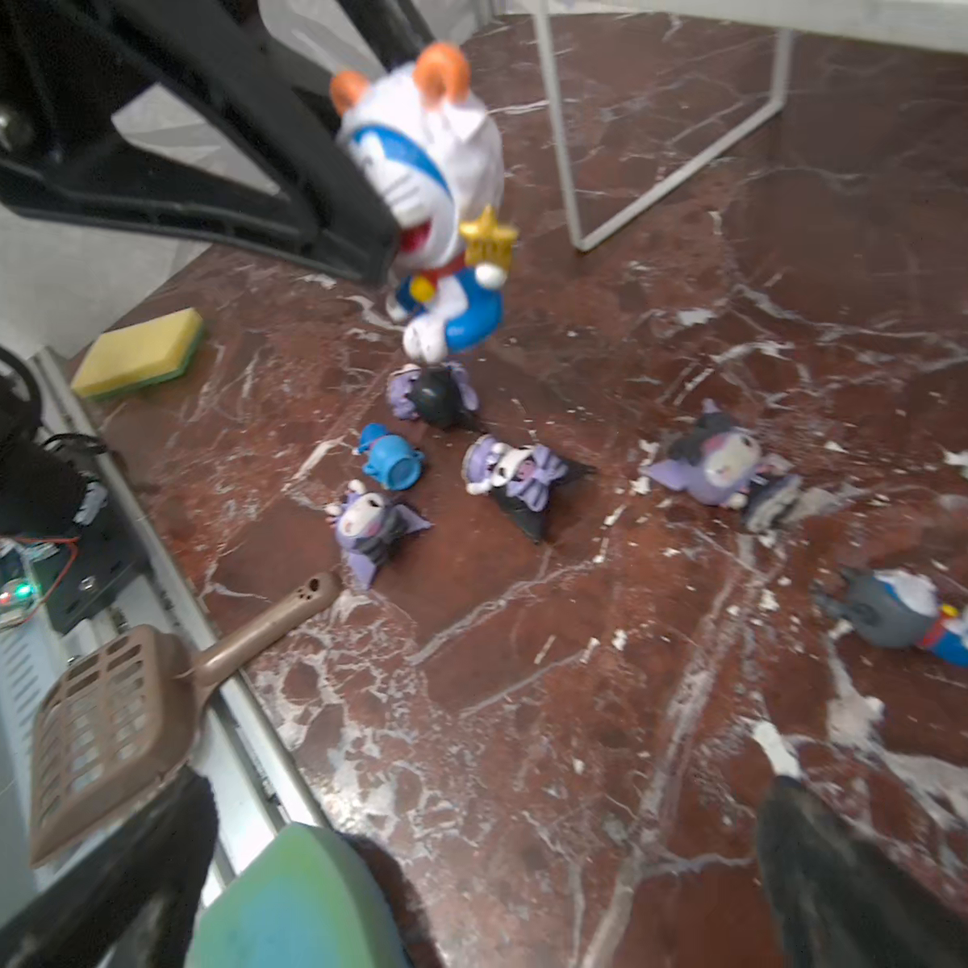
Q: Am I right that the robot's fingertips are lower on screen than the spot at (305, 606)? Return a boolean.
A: True.
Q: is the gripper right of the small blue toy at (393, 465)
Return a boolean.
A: true
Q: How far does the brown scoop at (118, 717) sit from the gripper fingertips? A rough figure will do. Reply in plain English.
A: Right now, the brown scoop at (118, 717) is 28 cm from the gripper tips.
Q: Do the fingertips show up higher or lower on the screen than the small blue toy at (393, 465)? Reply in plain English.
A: In the image, the fingertips appear lower than the small blue toy at (393, 465).
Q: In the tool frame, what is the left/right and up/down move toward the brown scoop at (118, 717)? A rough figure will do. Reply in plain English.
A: The alignment correction needed for the brown scoop at (118, 717) in the gripper's own frame is 19 cm left and 15 cm down.
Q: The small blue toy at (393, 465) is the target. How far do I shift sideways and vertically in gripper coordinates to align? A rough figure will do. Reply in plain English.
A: The alignment correction needed for the small blue toy at (393, 465) in the gripper frame is 5 cm left and 5 cm down.
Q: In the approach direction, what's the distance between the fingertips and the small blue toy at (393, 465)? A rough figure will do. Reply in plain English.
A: The gripper's remaining advance to be level with the small blue toy at (393, 465) is 24 cm.
